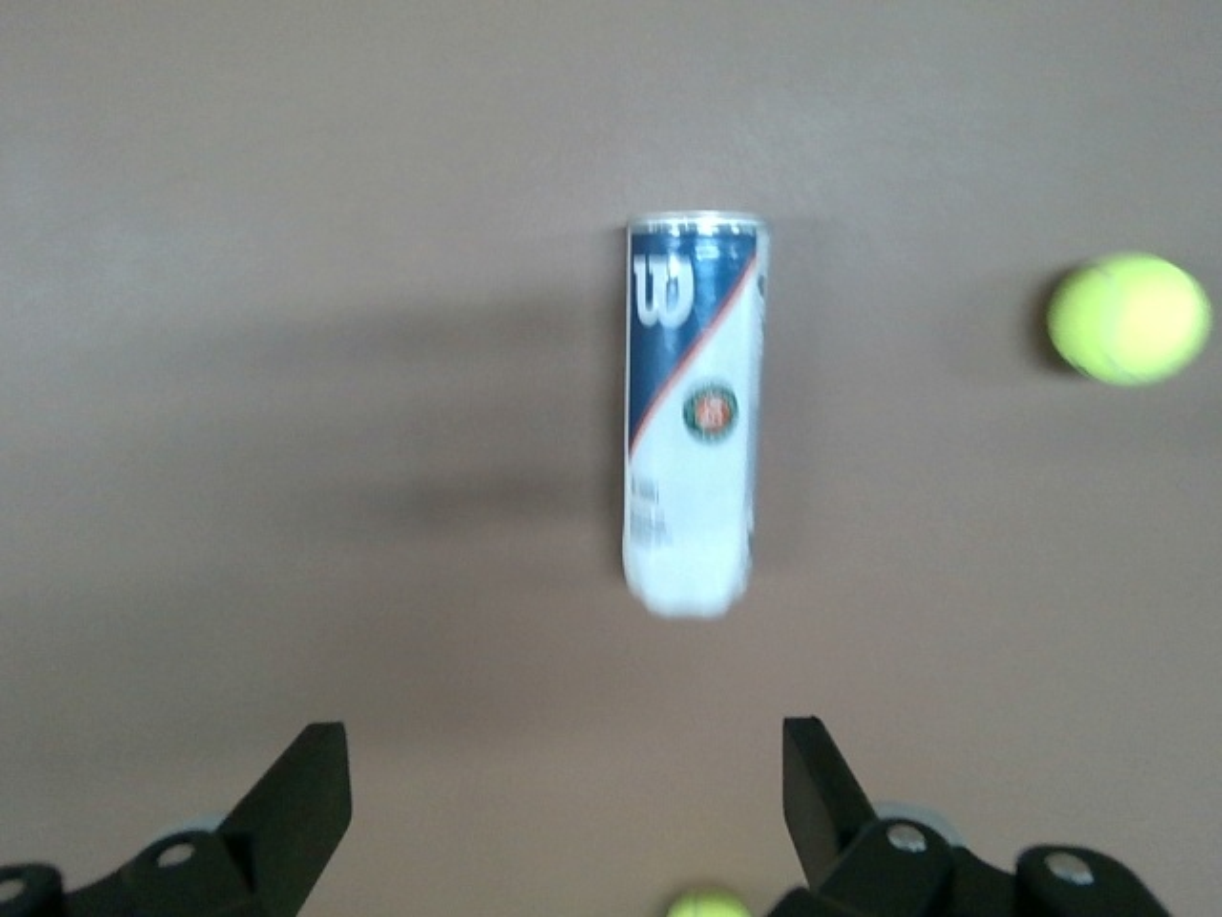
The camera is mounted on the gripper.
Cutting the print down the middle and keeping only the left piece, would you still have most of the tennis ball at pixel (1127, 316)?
No.
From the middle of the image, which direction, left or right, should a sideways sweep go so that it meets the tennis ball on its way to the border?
Right.
